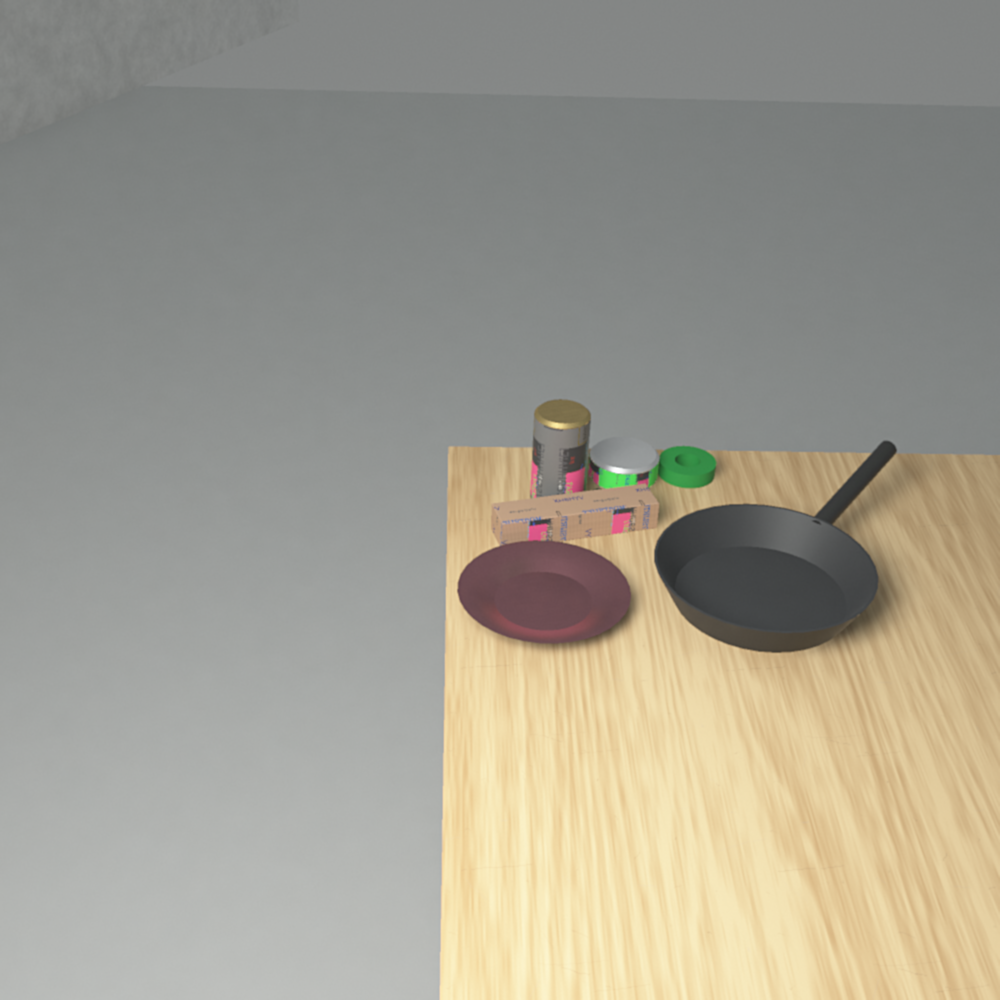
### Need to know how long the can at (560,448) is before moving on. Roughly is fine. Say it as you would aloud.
eleven centimetres

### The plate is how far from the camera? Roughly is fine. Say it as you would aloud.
one hundred fifty-seven centimetres

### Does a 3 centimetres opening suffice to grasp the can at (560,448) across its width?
no

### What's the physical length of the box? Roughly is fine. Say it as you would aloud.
twenty centimetres

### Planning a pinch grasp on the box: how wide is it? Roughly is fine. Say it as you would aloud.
five centimetres

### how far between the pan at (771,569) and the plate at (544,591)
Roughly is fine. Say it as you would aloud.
twenty-six centimetres

